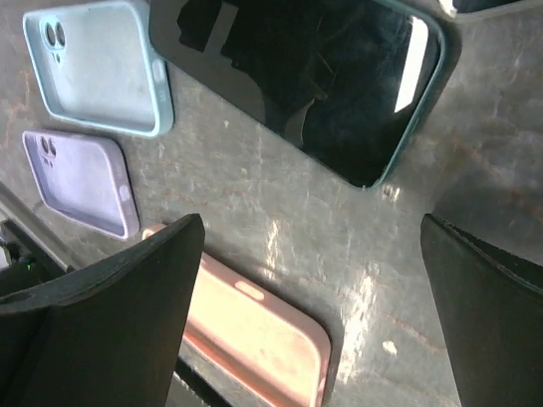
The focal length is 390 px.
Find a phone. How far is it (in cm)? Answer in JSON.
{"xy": [331, 63], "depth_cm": 14.7}
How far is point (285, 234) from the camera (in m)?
0.201
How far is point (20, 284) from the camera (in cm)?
41.1
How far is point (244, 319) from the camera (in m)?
0.240
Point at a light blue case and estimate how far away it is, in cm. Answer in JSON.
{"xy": [103, 79], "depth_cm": 25.8}
